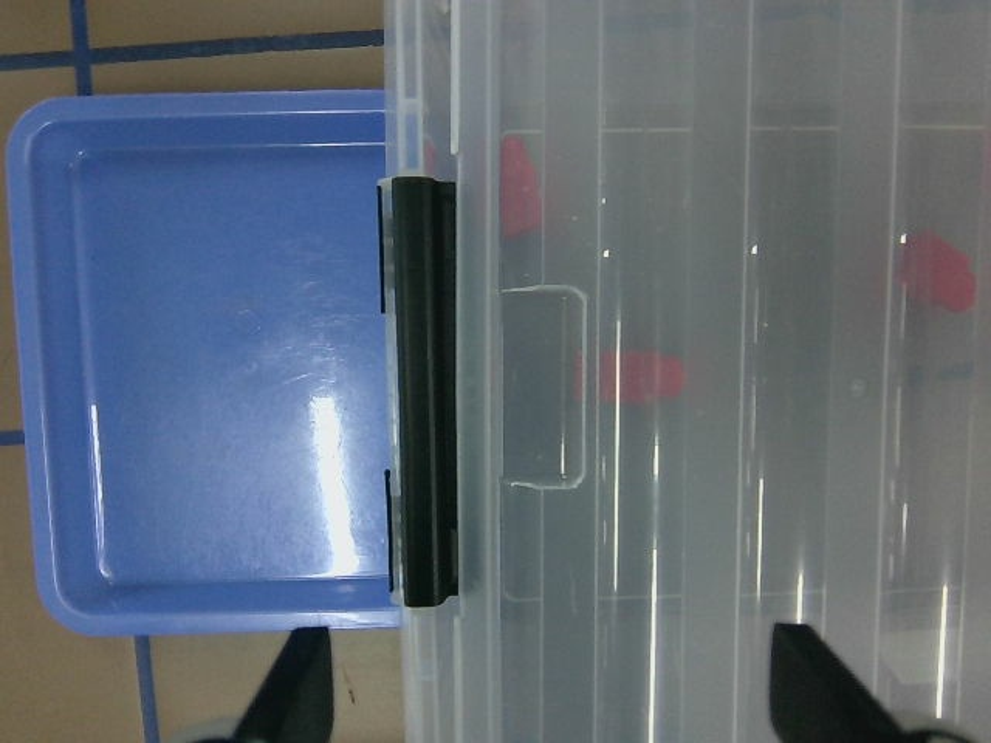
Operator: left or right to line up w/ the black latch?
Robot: Left
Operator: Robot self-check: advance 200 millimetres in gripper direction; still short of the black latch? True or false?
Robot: False
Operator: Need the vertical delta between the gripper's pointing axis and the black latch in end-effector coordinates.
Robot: Up: 38 millimetres
